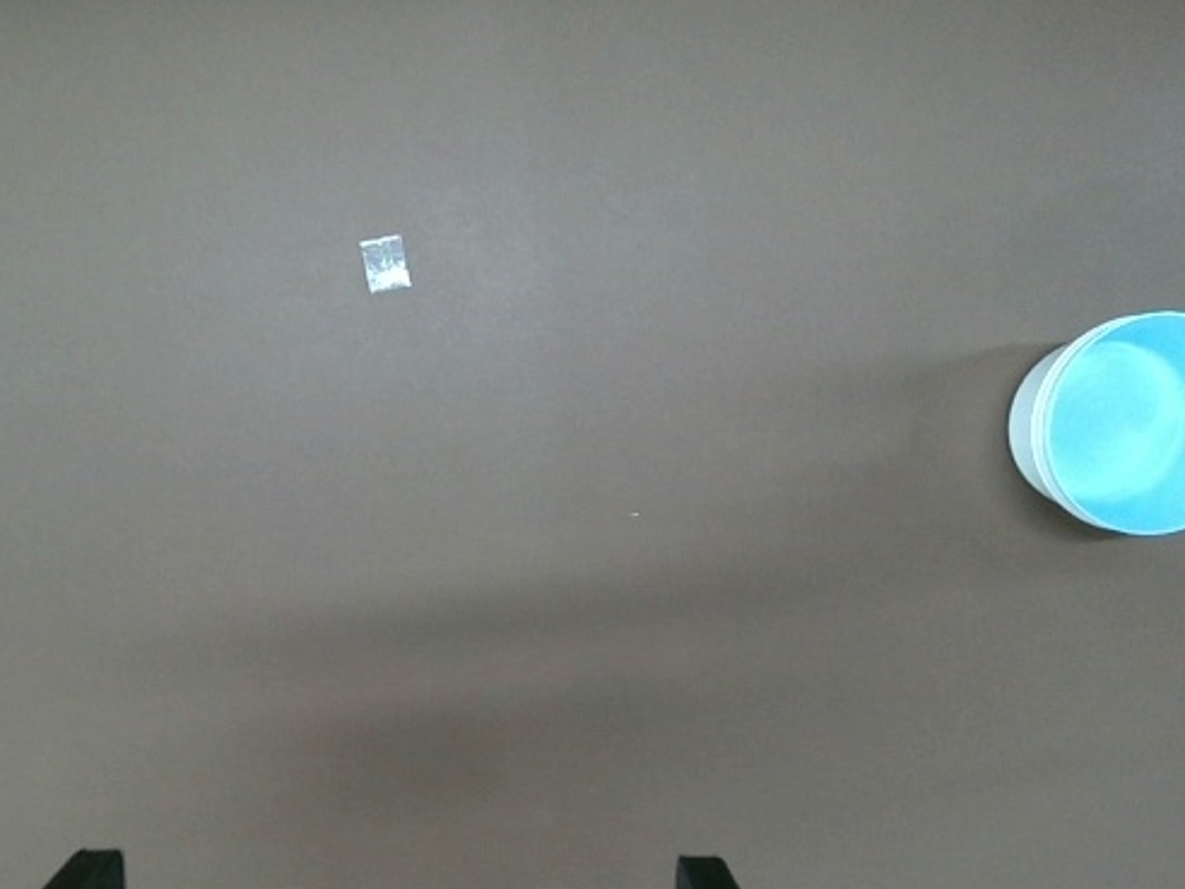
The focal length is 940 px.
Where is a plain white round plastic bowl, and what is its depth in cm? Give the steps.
Position in the image: (1116, 427)
Edges: (1117, 321), (1117, 531)
Span in the image = 531 - 321 = 210 px
True span ~ 11.8 cm
Depth = focal length * true span / span in the image = 940 * 11.8 / 210 = 52.8 cm
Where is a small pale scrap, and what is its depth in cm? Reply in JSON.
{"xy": [388, 271], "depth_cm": 54.3}
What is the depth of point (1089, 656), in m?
0.568
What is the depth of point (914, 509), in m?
0.558
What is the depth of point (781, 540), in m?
0.560
